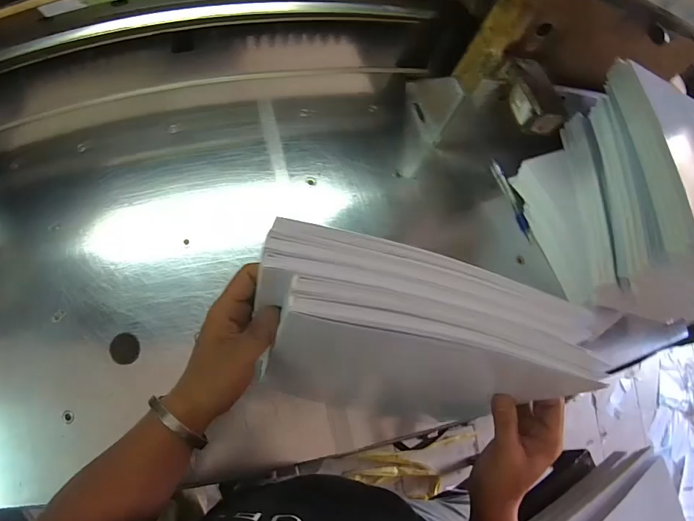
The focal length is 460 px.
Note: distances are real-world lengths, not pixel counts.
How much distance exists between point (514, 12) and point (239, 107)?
1.419ft

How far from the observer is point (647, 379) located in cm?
150.4

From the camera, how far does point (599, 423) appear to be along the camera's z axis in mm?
1409

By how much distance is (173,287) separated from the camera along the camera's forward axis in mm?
556

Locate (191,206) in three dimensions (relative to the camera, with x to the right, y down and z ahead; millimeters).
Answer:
(-210, -78, 593)

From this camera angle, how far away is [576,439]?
1371mm

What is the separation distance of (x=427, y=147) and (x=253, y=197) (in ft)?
0.990

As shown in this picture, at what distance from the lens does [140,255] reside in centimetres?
55.6

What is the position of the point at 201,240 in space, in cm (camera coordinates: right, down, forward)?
(-19.2, -2.9, 58.0)

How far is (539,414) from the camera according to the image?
0.392 m

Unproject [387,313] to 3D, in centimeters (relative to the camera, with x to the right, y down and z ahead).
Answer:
(2.5, 3.1, 27.2)

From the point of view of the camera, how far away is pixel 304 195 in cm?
63.6

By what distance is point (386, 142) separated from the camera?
0.775m

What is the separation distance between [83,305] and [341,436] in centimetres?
37.5

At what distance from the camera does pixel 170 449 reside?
0.337 m
